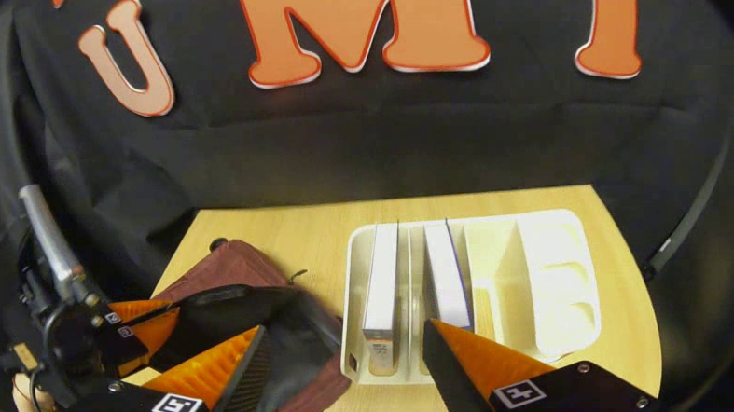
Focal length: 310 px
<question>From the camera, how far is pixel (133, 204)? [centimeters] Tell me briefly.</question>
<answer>I'd say 72.7 cm.</answer>
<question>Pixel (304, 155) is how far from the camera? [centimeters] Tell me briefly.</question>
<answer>58.5 cm, roughly.</answer>
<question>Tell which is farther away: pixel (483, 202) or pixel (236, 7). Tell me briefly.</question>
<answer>Pixel (483, 202) is farther.</answer>
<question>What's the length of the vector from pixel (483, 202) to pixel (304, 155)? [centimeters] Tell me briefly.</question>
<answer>Approximately 42.2 cm.</answer>
